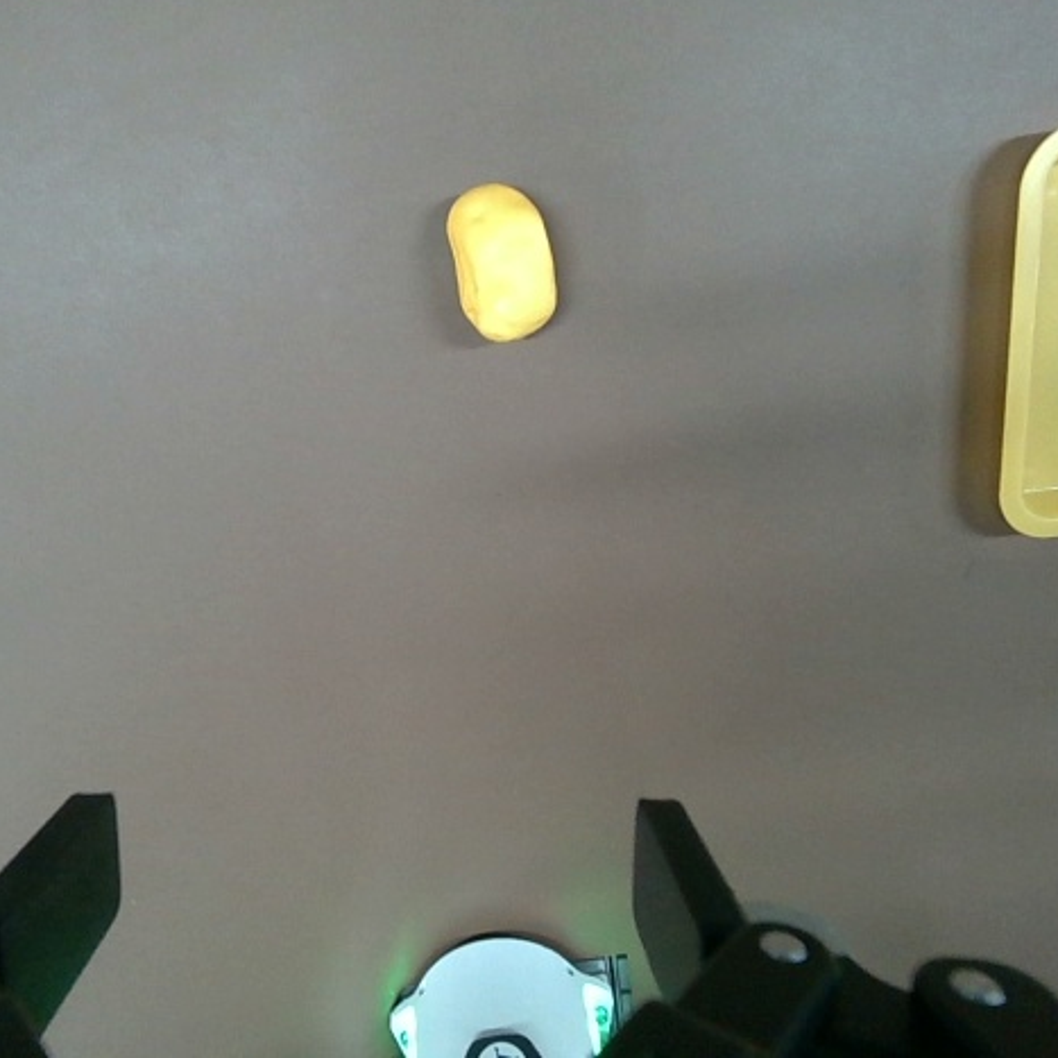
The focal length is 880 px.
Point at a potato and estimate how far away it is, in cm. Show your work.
Position in the image: (504, 261)
Edges: (488, 183), (519, 339)
Apparent size = √((519 − 488)² + (339 − 183)²) = 159 px
Actual size ≈ 9.2 cm
Distance from the camera = focal length × actual size ÷ apparent size = 880 × 9.2 ÷ 159 = 50.9 cm
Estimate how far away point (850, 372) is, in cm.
57.6
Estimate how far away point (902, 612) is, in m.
0.621
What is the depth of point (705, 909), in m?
0.115
